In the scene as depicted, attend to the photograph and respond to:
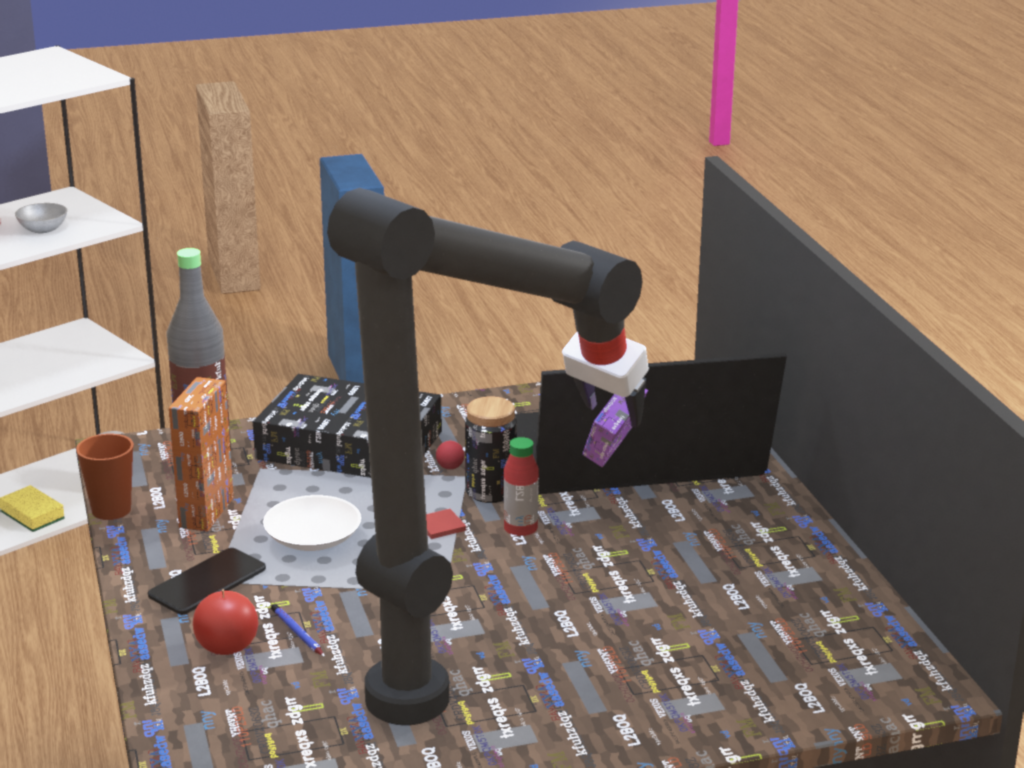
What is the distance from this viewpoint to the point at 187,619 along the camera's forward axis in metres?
2.254

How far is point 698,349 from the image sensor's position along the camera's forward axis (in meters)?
2.889

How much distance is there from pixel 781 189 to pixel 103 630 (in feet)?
8.865

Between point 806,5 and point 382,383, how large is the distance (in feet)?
18.362

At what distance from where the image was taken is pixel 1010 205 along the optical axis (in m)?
5.245

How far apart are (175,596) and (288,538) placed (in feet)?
0.620

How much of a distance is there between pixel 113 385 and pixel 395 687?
2295 millimetres

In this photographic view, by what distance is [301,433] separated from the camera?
2.568 meters

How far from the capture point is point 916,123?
5.888 m

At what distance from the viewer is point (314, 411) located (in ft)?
8.564

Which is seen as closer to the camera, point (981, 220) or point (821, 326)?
point (821, 326)

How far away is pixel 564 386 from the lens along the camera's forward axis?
2.415 metres

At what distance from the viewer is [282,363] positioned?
4.312m

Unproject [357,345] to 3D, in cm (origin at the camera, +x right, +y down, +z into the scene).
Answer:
(-33.9, -8.4, 411.6)

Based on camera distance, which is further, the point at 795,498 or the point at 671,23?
the point at 671,23

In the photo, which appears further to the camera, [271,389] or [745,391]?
[271,389]

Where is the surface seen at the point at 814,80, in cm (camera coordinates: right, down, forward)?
(101.4, -101.7, 629.0)
